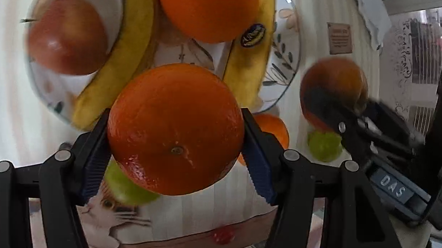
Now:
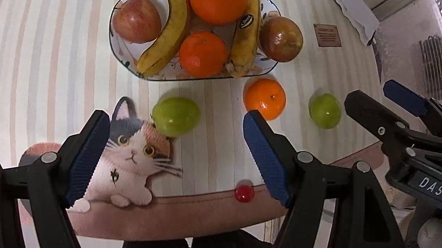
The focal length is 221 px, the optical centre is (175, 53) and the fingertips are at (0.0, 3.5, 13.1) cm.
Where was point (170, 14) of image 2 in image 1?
[123, 20]
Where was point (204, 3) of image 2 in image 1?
[185, 2]
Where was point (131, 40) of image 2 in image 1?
[56, 70]
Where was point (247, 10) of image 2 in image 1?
[256, 16]
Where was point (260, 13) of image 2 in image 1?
[274, 20]
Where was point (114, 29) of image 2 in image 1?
[31, 52]
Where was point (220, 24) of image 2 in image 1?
[211, 41]
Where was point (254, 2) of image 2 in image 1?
[269, 2]
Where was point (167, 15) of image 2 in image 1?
[118, 21]
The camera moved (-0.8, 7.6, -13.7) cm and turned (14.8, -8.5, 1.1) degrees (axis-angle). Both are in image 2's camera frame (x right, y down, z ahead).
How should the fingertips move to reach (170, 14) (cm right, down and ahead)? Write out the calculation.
Same point in image 1: (123, 20)
Lens distortion: small
With the camera's turn undone = (123, 20) rotated by (-14.8, 8.5, -1.1) degrees = (157, 78)
Parallax in y = 78 − 14 = 64 px
Pixels from centre = 78 − 53 = 25 px
Depth = (focal length × move down − pixels from centre × move ahead) / parallax = (221 × 7.6 − 25 × (-13.7)) / 64 = (1679.6 − (-342.5)) / 64 = 2022.1 / 64 = 31.6 cm
Right of the camera = (x − centre x) × depth / focal length = (170 − 175) × 31.6 / 221 = -0.7 cm
Down from the camera = (y − centre y) × depth / focal length = (14 − 53) × 31.6 / 221 = -5.6 cm
Offset = (right, down, depth) − fingertips = (-0.7, -5.6, 31.6) − (0.0, 3.5, 13.1) = (-0.7, -9.1, 18.5) cm
Is that point where the fingertips would close? no
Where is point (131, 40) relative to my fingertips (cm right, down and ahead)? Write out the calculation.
Same point in image 1: (56, 70)
Lens distortion: significant, but it mostly cancels in the depth
With the camera's turn undone = (56, 70) rotated by (-14.8, 8.5, -1.1) degrees = (91, 129)
Parallax in y = 129 − 40 = 89 px
Pixels from centre = 129 − 53 = 76 px
Depth = (focal length × move down − pixels from centre × move ahead) / parallax = (221 × 7.6 − 76 × (-13.7)) / 89 = (1679.6 − (-1041.2)) / 89 = 2720.8 / 89 = 30.6 cm
Right of the camera = (x − centre x) × depth / focal length = (131 − 175) × 30.6 / 221 = -6.1 cm
Down from the camera = (y − centre y) × depth / focal length = (40 − 53) × 30.6 / 221 = -1.8 cm
Offset = (right, down, depth) − fingertips = (-6.1, -1.8, 30.6) − (0.0, 3.5, 13.1) = (-6.1, -5.3, 17.5) cm
Is that point where the fingertips would close? no
